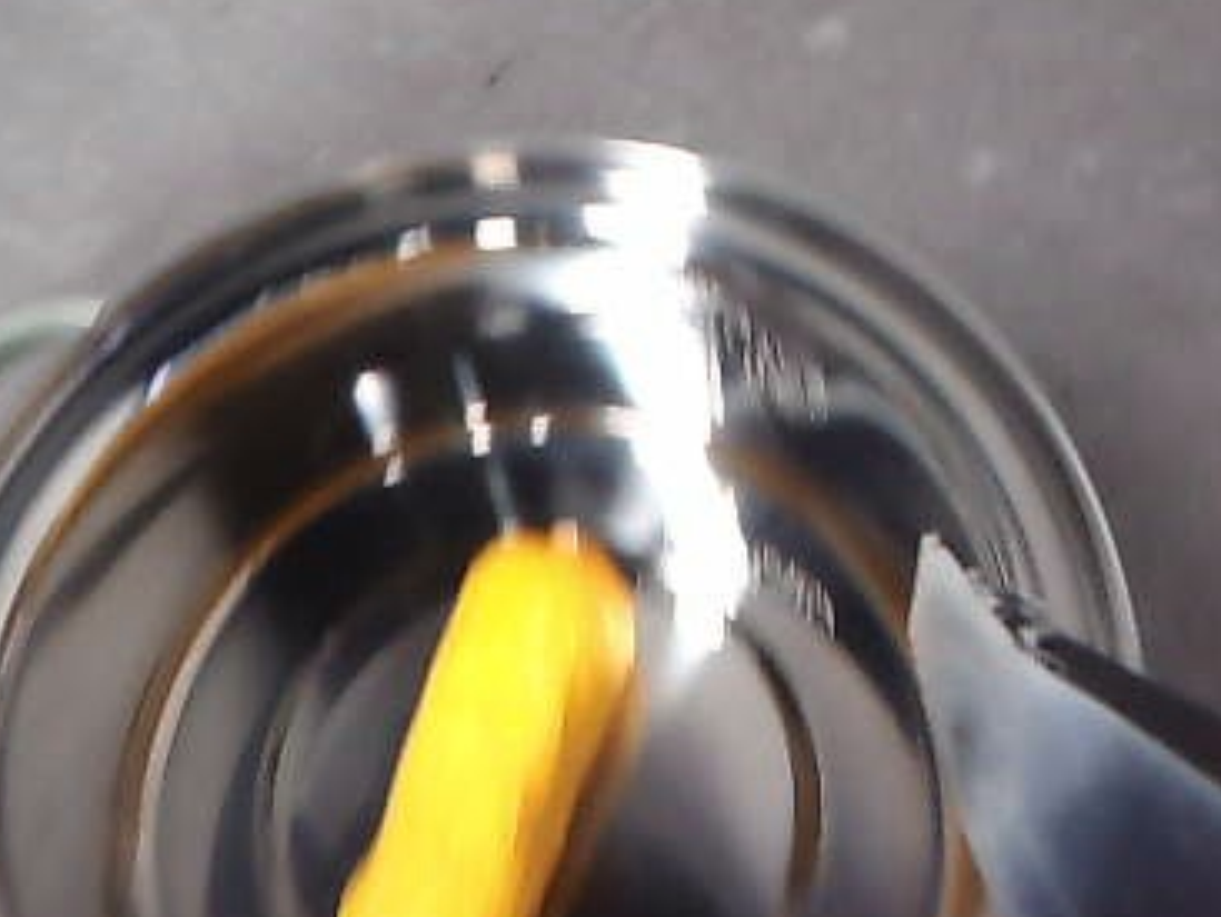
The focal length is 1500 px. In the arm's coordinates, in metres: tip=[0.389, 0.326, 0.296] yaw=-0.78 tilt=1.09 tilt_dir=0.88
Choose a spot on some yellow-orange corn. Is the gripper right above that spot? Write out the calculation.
Yellow-orange corn: pixel (485, 808)
Going straight down, the gripper lands: below the picture
Error right in the picture ≈ -0.014 m
Error up in the picture ≈ 0.061 m
Picture right, in the arm's axes = (cos(yaw), sin(yaw)) = (cos(-0.78), sin(-0.78)) = (0.711, -0.703)
Picture up, in the arm's axes = (-sin(yaw), cos(yaw)) = (0.703, 0.711)
Move = error right · picture right + error up · picture up = -0.014 · (0.711, -0.703) + 0.061 · (0.703, 0.711) = (0.033, 0.053) m
Target = tip + move = (0.389, 0.326) + (0.033, 0.053) = (0.422, 0.379) m
Distance to move = √(0.033² + 0.053²) = 0.062 m
Lined up (within 0.02 m)? 0.062 ≥ 0.02, so no
